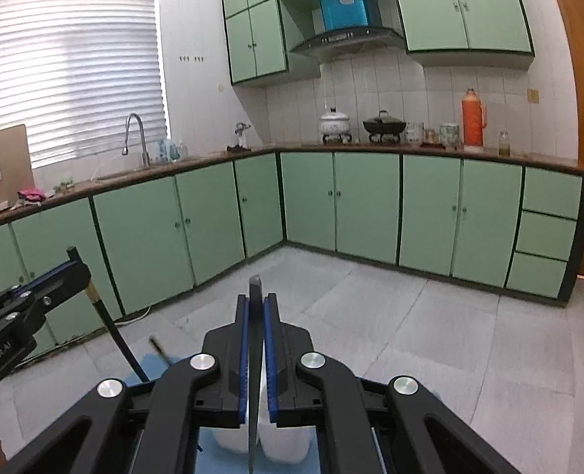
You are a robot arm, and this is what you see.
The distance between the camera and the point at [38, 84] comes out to 1.15 metres.
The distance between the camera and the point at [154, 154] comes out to 1.93 metres.
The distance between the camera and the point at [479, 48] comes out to 1.15 metres.
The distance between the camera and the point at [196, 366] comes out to 0.07 metres.
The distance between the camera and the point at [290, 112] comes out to 2.62 metres.
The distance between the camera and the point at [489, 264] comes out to 1.45 metres.
